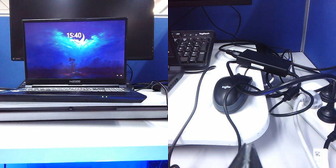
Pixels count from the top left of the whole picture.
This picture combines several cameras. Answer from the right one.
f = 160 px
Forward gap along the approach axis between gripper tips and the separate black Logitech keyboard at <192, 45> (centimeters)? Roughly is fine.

36 cm

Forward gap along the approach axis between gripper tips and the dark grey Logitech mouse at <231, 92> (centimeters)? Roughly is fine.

15 cm

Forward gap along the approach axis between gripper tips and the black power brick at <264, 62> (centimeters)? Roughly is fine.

30 cm

